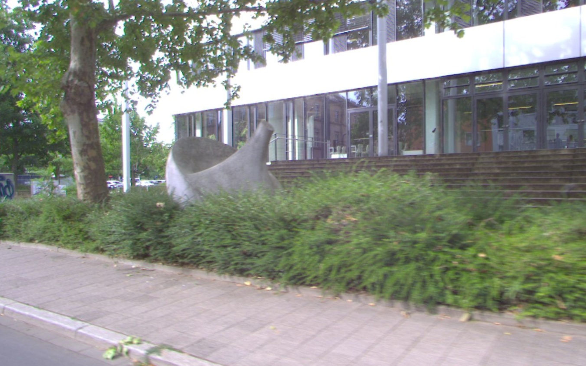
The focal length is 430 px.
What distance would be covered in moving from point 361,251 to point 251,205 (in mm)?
1954

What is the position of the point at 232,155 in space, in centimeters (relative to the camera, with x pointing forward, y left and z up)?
(943, 129, 57)

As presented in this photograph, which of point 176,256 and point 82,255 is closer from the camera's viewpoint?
point 176,256

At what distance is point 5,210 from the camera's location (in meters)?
10.8

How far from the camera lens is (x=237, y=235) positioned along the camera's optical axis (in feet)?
19.9

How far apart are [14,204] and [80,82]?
14.8ft

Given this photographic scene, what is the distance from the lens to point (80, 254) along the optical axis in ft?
27.9

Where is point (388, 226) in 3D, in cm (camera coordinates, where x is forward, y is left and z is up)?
(470, -107, -47)

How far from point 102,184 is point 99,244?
1963 mm

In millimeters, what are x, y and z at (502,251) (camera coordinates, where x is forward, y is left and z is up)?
(4156, -2133, -672)

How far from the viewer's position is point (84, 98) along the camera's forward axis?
9246mm

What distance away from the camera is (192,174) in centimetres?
761

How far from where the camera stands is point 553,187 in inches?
368

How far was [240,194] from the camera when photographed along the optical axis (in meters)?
6.97

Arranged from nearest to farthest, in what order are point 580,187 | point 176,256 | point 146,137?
1. point 176,256
2. point 580,187
3. point 146,137

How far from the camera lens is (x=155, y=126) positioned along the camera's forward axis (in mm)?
49715

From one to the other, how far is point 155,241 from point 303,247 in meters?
2.89

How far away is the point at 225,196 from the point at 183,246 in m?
0.99

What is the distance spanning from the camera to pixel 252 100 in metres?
23.2

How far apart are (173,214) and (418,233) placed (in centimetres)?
403

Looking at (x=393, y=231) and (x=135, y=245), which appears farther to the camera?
(x=135, y=245)

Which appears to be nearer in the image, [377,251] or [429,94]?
[377,251]

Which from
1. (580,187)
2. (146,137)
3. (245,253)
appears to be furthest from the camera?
(146,137)
